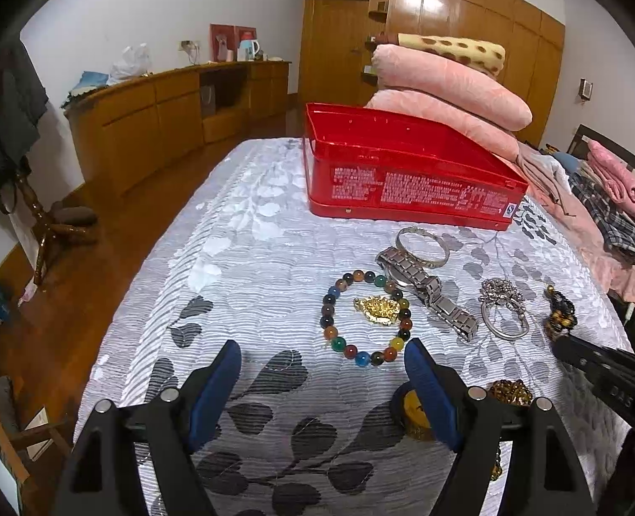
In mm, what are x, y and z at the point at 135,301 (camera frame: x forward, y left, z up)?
(144, 126, -28)

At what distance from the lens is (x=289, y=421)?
4.08 inches

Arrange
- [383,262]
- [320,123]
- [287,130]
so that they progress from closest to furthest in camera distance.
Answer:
1. [383,262]
2. [320,123]
3. [287,130]

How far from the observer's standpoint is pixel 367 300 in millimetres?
160

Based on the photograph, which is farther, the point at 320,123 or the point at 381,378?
the point at 320,123

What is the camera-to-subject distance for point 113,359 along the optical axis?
0.361 feet

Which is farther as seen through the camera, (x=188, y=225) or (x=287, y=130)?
(x=287, y=130)

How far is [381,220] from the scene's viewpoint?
0.232 m

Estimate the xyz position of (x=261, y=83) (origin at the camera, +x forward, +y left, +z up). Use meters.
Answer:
(1.906, 0.509, 1.593)

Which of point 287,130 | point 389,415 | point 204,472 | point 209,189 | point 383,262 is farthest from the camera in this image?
point 287,130

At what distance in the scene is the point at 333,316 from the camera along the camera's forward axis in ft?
0.500

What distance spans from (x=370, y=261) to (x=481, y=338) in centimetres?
10.0

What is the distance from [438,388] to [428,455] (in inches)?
2.20

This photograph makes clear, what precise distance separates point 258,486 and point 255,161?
329 millimetres

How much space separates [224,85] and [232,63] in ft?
1.243

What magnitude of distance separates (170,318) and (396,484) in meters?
0.156

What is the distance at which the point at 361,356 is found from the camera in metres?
0.129

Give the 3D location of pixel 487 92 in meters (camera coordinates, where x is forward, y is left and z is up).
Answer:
(0.629, -0.601, 0.610)

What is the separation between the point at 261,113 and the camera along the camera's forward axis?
2.118 m

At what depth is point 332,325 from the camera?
14.6cm

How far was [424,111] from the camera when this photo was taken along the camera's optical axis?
0.771m

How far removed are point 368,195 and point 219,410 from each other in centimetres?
19.2

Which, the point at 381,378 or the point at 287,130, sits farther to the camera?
the point at 287,130
